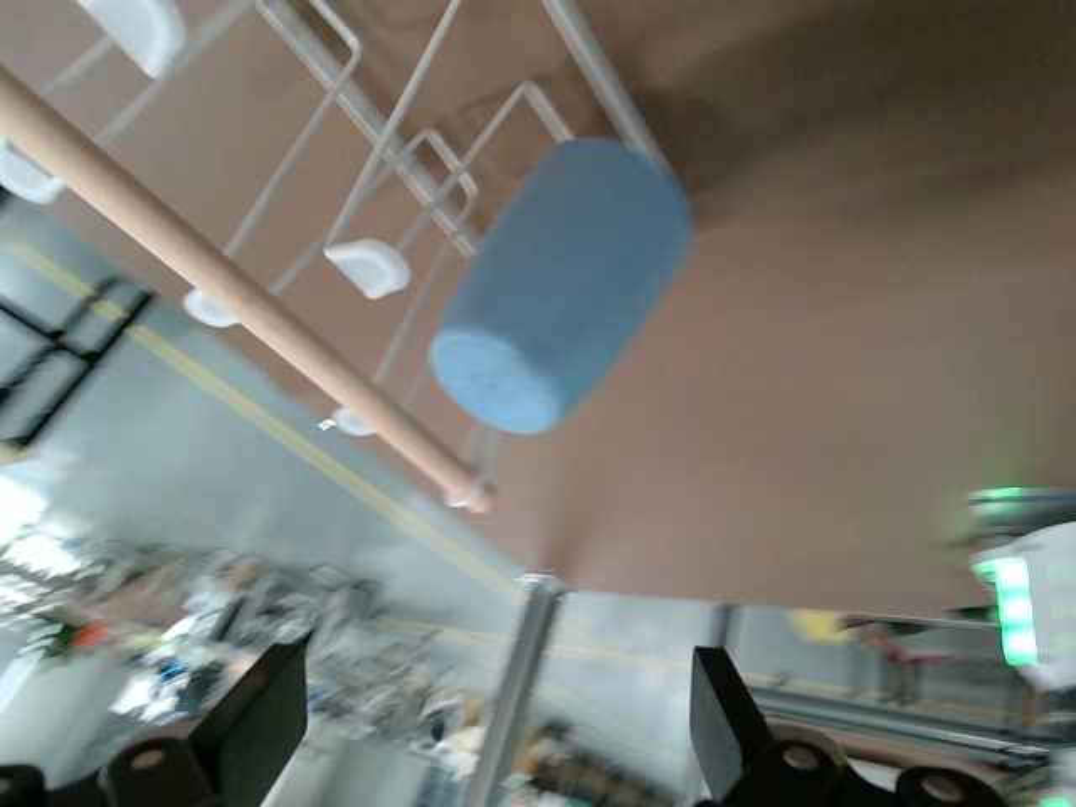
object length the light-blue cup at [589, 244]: 4.7 inches
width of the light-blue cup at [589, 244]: 2.6 inches
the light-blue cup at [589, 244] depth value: 8.8 inches
